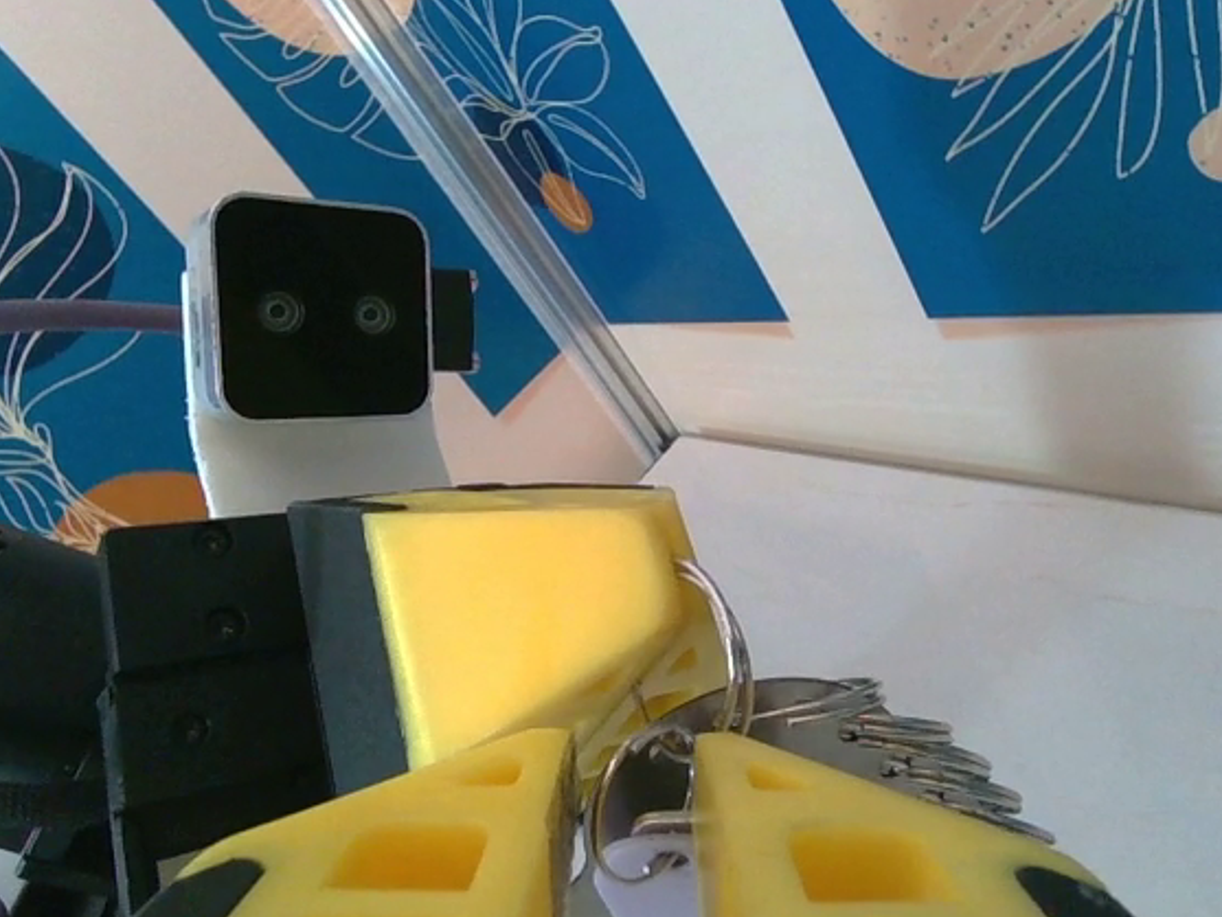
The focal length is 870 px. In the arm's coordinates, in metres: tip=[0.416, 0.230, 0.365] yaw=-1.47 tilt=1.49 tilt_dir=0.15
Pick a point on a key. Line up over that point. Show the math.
Key: at (648, 898)
Where the gripper would land: (677, 817)
Error right in the picture ~ -0.008 m
Error up in the picture ~ -0.002 m
Picture right, in the arm's axes = (cos(yaw), sin(yaw)) = (cos(-1.47), sin(-1.47)) = (0.101, -0.995)
Picture up, in the arm's axes = (-sin(yaw), cos(yaw)) = (0.995, 0.101)
Move = error right * picture right + error up * picture up = -0.008 * (0.101, -0.995) + (-0.002) * (0.995, 0.101) = (-0.003, 0.008) m
Target = tip + move = (0.416, 0.230) + (-0.003, 0.008) = (0.413, 0.238) m
Distance to move = sqrt((-0.003)**2 + 0.008**2) = 0.009 m
Lined up to begin with (within 0.02 m)? 0.009 < 0.02, so yes
